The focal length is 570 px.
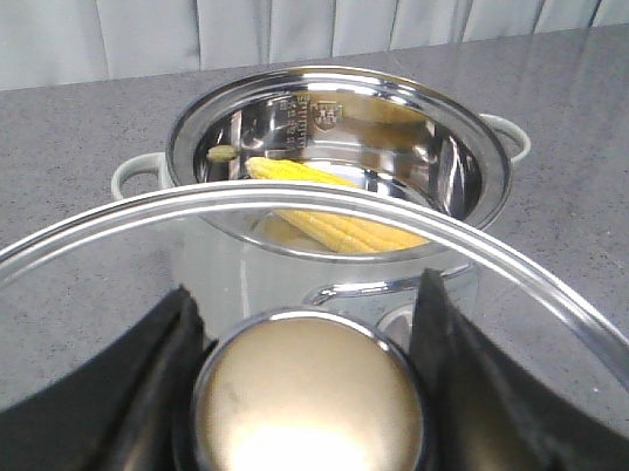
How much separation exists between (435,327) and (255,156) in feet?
1.26

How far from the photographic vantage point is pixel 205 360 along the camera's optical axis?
101mm

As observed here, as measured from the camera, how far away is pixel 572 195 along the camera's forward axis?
1.946 ft

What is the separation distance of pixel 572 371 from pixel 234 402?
38.2 centimetres

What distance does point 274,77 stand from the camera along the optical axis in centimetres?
46.4

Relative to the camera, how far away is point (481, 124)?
1.390ft

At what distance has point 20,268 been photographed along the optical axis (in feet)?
0.56

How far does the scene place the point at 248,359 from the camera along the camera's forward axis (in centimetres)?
10.1

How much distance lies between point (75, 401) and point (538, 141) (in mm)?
675

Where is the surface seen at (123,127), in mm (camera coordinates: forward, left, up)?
(644, 215, 122)

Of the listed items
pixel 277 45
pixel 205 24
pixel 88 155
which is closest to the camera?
pixel 88 155

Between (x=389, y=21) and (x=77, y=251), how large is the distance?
728 millimetres

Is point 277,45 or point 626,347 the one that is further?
point 277,45

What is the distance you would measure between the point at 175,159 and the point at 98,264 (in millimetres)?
151

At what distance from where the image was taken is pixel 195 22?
71.1 centimetres

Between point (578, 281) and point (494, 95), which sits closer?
point (578, 281)

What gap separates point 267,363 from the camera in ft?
0.33

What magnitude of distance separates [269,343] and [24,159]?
1.874 ft

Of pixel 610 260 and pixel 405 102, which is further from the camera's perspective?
pixel 610 260

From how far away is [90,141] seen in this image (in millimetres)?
619

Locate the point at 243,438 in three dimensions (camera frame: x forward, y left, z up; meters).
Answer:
(0.091, 0.011, -0.031)

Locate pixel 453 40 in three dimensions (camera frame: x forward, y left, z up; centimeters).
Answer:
(88.0, -21.7, 30.3)

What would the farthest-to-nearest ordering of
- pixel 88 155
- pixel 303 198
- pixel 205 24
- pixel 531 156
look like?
pixel 205 24
pixel 531 156
pixel 88 155
pixel 303 198
